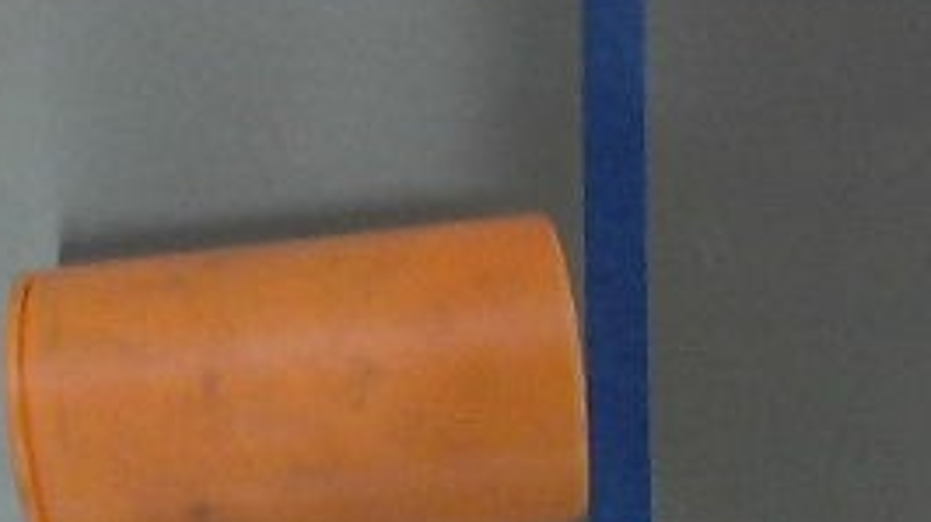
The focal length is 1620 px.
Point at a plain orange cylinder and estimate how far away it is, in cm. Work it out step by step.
Location: (376, 387)
Edge pixels: (12, 427), (580, 366)
Span in pixels = √((580 - 12)² + (427 - 366)²) = 571 px
True span ≈ 7.9 cm
Depth = focal length · true span / span in pixels = 1620 · 7.9 / 571 = 22.4 cm
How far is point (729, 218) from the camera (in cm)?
26.0
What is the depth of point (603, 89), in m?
0.258
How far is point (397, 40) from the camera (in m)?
0.259
